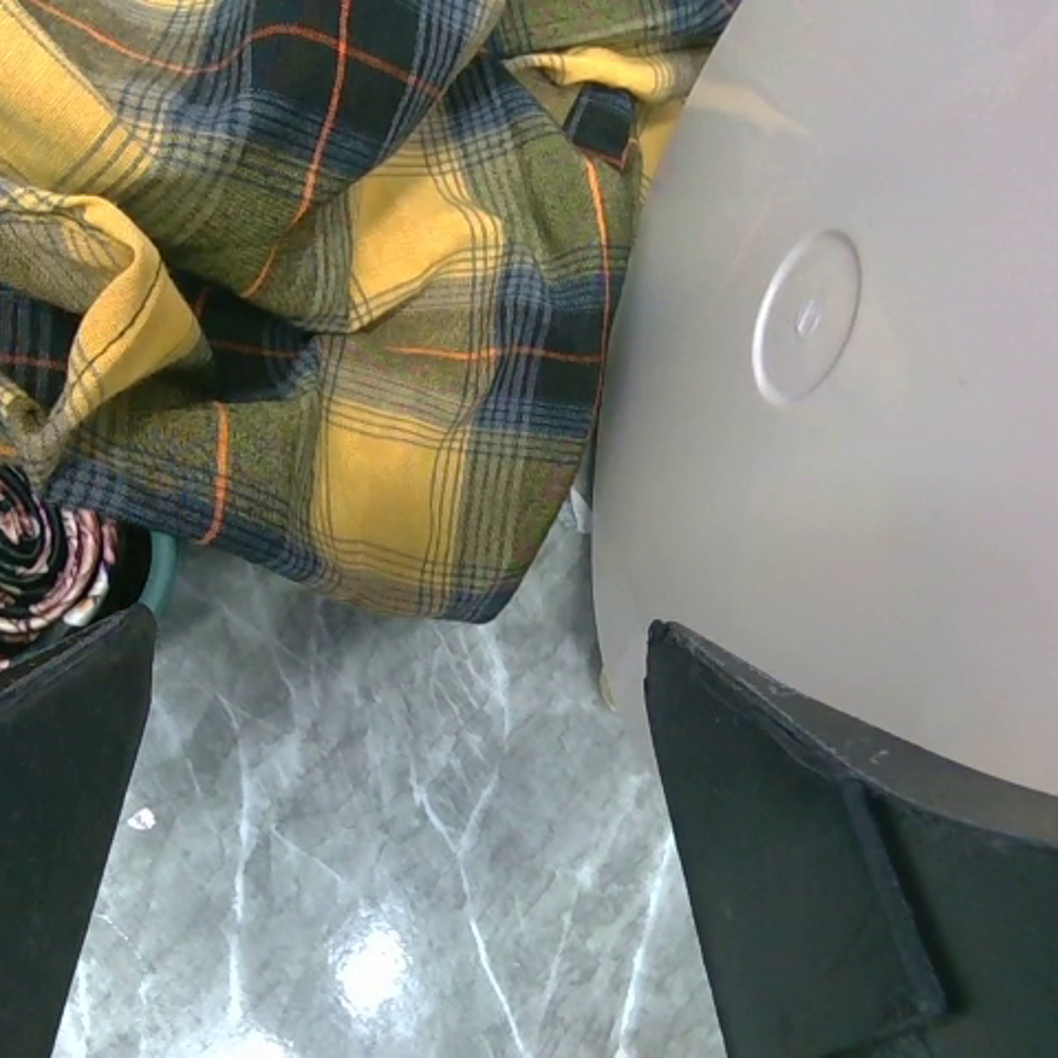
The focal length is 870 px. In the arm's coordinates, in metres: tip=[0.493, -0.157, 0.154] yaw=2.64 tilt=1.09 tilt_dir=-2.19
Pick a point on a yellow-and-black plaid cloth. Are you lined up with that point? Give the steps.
Yellow-and-black plaid cloth: at (254, 270)
Spot straight below the gripper: (321, 668)
Gap right in the image ≈ -0.028 m
Gap up in the image ≈ 0.089 m
Image right, in the arm's axes = (cos(yaw), sin(yaw)) = (cos(2.64), sin(2.64)) = (-0.877, 0.481)
Image up, in the arm's axes = (-sin(yaw), cos(yaw)) = (-0.481, -0.877)
Move = gap right * image right + gap up * image up = -0.028 * (-0.877, 0.481) + 0.089 * (-0.481, -0.877) = (-0.018, -0.092) m
New position = tip + move = (0.493, -0.157) + (-0.018, -0.092) = (0.475, -0.249) m
Length of the move = sqrt((-0.018)^2 + (-0.092)^2) = 0.094 m
Lined up (within 0.02 m)? 0.094 >= 0.02, so no
